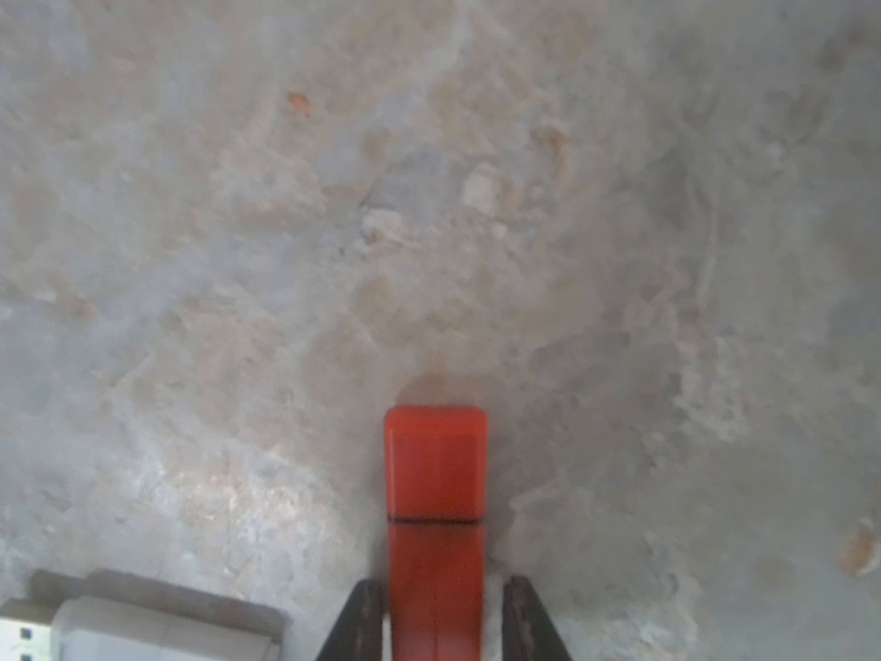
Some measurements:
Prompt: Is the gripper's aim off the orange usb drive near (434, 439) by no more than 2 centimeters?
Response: no

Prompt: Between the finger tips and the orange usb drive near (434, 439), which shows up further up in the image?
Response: the orange usb drive near (434, 439)

